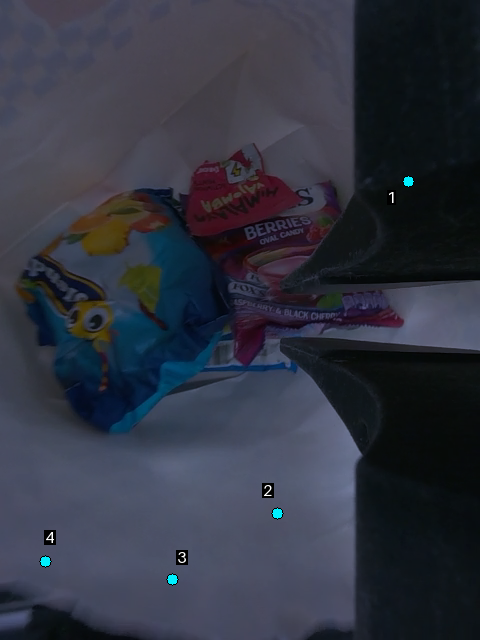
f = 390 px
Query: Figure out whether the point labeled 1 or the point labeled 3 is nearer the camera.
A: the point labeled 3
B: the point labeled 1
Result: B: the point labeled 1
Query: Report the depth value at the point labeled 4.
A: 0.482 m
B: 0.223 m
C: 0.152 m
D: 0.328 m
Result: D: 0.328 m
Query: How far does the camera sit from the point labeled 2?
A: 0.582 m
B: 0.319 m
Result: B: 0.319 m
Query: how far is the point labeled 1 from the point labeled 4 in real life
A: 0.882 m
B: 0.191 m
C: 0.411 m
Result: C: 0.411 m
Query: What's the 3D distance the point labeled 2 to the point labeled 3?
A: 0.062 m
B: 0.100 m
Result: B: 0.100 m
